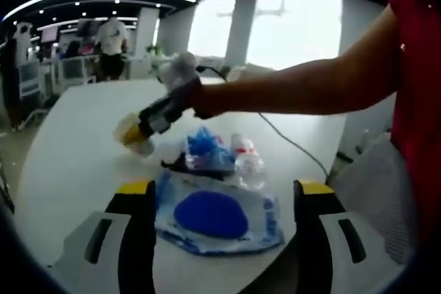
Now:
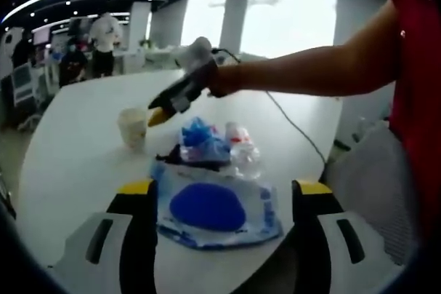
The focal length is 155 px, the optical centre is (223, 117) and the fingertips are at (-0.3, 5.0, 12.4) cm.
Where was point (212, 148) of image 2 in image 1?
[217, 158]
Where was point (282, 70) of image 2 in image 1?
[278, 86]
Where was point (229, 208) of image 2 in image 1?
[232, 216]
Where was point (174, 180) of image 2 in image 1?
[178, 187]
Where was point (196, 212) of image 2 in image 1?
[200, 219]
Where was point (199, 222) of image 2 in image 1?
[202, 228]
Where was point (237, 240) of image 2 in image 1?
[239, 248]
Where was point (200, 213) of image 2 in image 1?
[203, 220]
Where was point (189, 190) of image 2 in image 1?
[193, 197]
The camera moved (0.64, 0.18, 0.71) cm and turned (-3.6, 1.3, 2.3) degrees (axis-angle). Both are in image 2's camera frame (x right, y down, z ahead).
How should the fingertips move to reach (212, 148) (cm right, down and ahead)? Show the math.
Same point in image 1: (217, 158)
Lens distortion: small
Without the rotation = (217, 158) rotated by (3.6, -1.3, -2.3) degrees = (215, 148)
Shift in x = 215 − 212 = 3 px, too small to triangulate
Depth ≈ 29.3 cm
Right of the camera ≈ -2.1 cm
Down from the camera ≈ 6.1 cm
From the fingertips = (right, down, depth) − fingertips = (-2.1, 6.1, 29.3) − (-0.3, 5.0, 12.4) = (-1.8, 1.1, 16.9) cm
Between the fingers? no
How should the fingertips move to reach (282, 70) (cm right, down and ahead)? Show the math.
Same point in image 1: (278, 86)
Lens distortion: small
Without the rotation = (278, 86) rotated by (3.6, -1.3, -2.3) degrees = (273, 74)
Shift in x = 273 − 282 = -9 px, too small to triangulate
Depth ≈ 23.9 cm
Right of the camera ≈ 10.0 cm
Down from the camera ≈ -7.8 cm
From the fingertips = (right, down, depth) − fingertips = (10.0, -7.8, 23.9) − (-0.3, 5.0, 12.4) = (10.3, -12.8, 11.5) cm
Between the fingers? no
